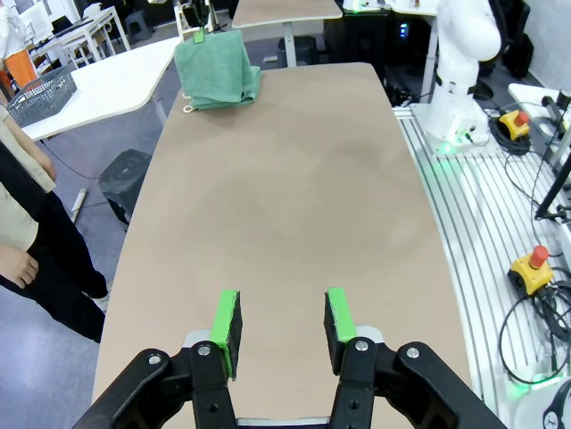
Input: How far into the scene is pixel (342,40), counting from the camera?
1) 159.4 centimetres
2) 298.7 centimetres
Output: 1
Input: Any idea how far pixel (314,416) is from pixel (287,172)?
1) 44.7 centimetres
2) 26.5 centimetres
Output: 1
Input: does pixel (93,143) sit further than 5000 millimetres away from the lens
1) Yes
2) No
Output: 2
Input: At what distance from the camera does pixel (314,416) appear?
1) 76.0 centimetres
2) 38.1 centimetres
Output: 2
